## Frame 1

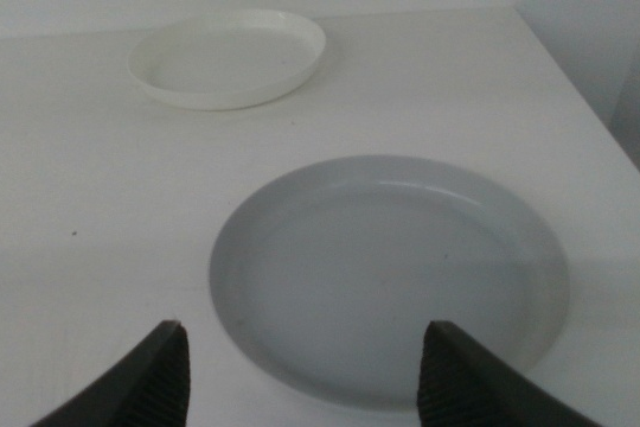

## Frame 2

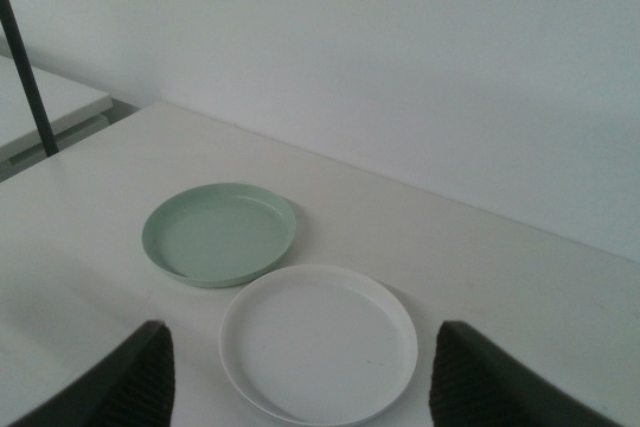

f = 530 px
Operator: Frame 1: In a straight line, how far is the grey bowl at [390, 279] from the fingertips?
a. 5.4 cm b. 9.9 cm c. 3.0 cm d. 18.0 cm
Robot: d. 18.0 cm
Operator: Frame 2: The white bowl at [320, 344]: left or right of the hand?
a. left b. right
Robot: b. right
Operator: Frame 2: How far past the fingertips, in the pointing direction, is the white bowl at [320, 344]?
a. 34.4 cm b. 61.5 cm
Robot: a. 34.4 cm
